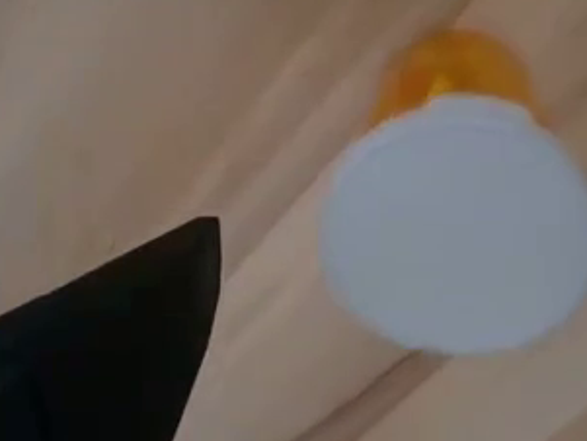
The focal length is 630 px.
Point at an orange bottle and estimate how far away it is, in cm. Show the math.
Position in the image: (461, 209)
Edges: (324, 271), (559, 144)
Size in pixels = sqrt((559 - 324)^2 + (271 - 144)^2) = 267 px
Actual size ≈ 4.2 cm
Distance from the camera = focal length * actual size / size in pixels = 630 * 4.2 / 267 = 9.9 cm
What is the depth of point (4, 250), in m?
0.191
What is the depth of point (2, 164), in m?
0.178
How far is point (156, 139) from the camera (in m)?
0.171
